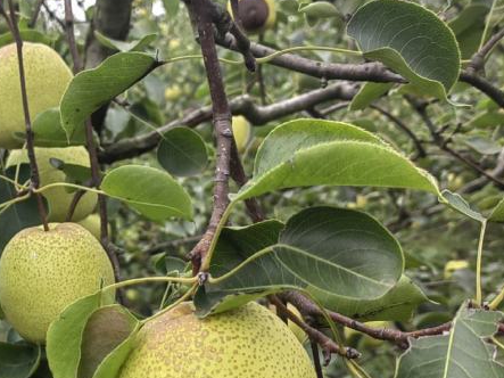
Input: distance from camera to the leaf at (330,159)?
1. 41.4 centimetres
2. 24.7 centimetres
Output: 1.
